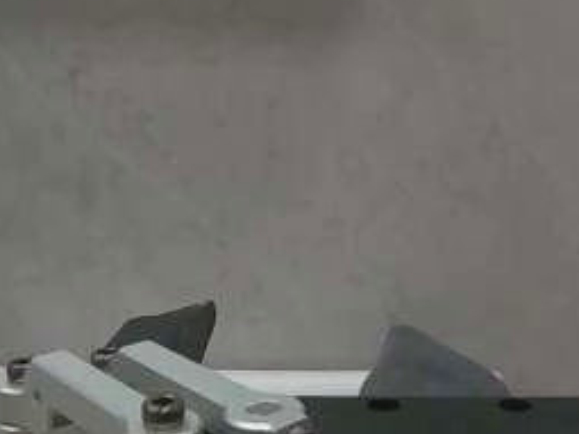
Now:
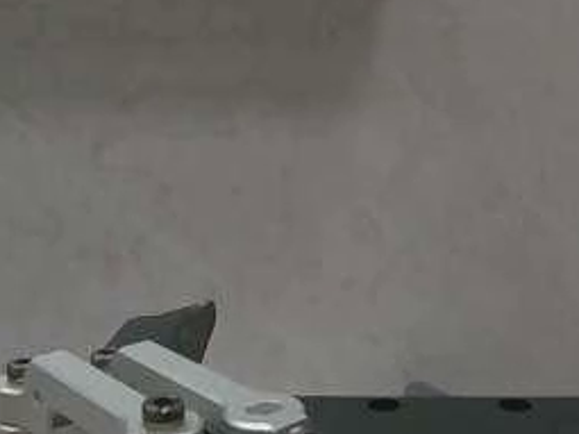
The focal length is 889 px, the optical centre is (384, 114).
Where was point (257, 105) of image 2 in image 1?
[243, 33]
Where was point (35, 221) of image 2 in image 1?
[7, 147]
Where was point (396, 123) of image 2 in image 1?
[388, 57]
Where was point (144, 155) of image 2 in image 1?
[123, 81]
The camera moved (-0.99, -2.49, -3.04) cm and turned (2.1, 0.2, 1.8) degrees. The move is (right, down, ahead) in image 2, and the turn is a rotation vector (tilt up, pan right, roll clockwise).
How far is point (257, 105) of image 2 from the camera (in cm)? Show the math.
Same point in image 1: (243, 33)
Lens distortion: small
Without the rotation = (243, 33) rotated by (-2.1, -0.2, -1.8) degrees = (238, 70)
Disparity in y = 70 - 105 = -35 px
Pixels from centre = 70 - 114 = -44 px
Depth = (focal length × move down - pixels from centre × move ahead) / disparity = (889 × (-2.49) - (-44) × (-3.04)) / (-35) = (-2213.61 - 133.76) / (-35) = -2347.37 / (-35) = 67.1 cm
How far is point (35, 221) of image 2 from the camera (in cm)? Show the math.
Same point in image 1: (7, 147)
Lens distortion: small
Without the rotation = (7, 147) rotated by (-2.1, -0.2, -1.8) degrees = (4, 192)
Disparity in x = 4 - 35 = -31 px
Pixels from centre = 4 - 384 = -380 px
Depth = (focal length × move right - pixels from centre × move ahead) / disparity = (889 × (-0.99) - (-380) × (-3.04)) / (-31) = (-880.11 - 1155.2) / (-31) = -2035.31 / (-31) = 65.7 cm
